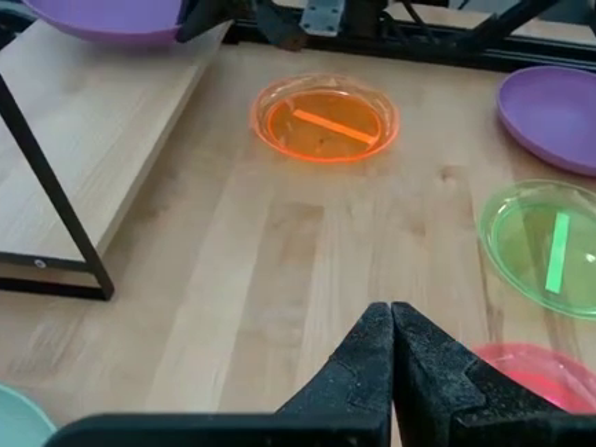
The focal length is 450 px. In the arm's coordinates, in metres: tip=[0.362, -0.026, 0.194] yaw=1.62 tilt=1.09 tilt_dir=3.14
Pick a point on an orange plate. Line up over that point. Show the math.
Orange plate: pixel (324, 120)
Spot straight below the gripper: below the picture
Gap right in the picture: about -0.021 m
Gap up in the picture: about 0.379 m
Picture right, in the arm's axes = (cos(yaw), sin(yaw)) = (cos(1.62), sin(1.62)) = (-0.049, 0.999)
Picture up, in the arm's axes = (-sin(yaw), cos(yaw)) = (-0.999, -0.049)
Move = gap right * picture right + gap up * picture up = -0.021 * (-0.049, 0.999) + 0.379 * (-0.999, -0.049) = (-0.378, -0.040) m
Goal = tip + move = (0.362, -0.026) + (-0.378, -0.040) = (-0.016, -0.066) m
Length of the move = sqrt((-0.378)^2 + (-0.040)^2) = 0.380 m
Lined up before moving (within 0.02 m)? 0.380 >= 0.02, so no
